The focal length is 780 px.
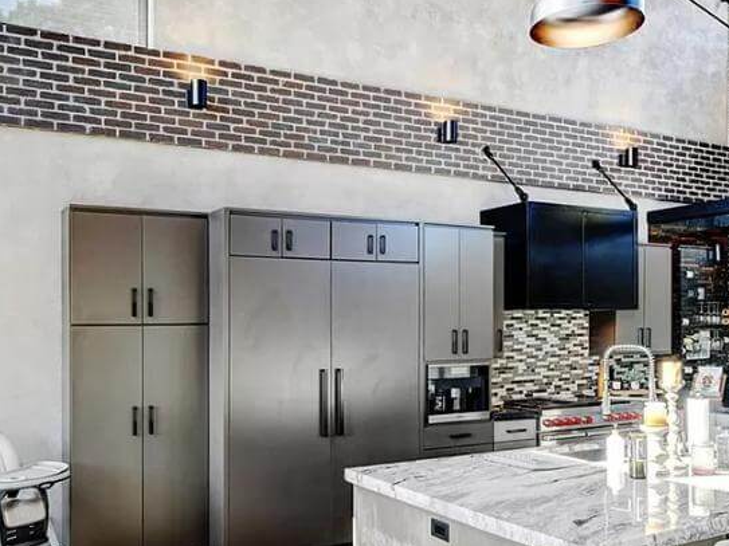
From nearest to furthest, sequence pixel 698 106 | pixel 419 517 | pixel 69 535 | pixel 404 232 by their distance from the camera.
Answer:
pixel 419 517 < pixel 69 535 < pixel 404 232 < pixel 698 106

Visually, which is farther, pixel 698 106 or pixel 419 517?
pixel 698 106

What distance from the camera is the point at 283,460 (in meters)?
5.05

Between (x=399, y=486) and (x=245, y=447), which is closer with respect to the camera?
(x=399, y=486)

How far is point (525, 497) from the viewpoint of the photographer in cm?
293

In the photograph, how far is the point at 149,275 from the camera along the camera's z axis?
16.2 feet

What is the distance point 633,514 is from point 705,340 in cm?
583

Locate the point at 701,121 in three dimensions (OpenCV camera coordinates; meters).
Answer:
(3.50, -1.56, 8.41)

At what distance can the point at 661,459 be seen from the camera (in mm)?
3959

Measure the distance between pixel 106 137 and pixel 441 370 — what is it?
2.86 meters

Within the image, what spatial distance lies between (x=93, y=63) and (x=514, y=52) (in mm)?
3701

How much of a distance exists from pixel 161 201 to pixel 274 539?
2378 mm

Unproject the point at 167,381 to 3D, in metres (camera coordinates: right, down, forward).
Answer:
(-1.28, 0.71, 4.97)

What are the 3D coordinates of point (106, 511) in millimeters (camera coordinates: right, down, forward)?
(-1603, 1487, 4701)

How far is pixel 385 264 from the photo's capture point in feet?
18.2

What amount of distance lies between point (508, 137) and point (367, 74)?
4.84 ft

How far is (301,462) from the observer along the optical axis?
5.11 metres

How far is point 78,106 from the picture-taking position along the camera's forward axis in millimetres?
5027

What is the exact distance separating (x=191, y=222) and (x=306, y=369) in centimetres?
124

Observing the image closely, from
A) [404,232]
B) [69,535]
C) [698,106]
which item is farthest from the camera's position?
[698,106]

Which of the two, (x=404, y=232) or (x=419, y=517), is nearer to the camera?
(x=419, y=517)

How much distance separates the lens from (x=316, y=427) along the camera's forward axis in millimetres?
5187

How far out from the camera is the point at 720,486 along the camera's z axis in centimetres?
317
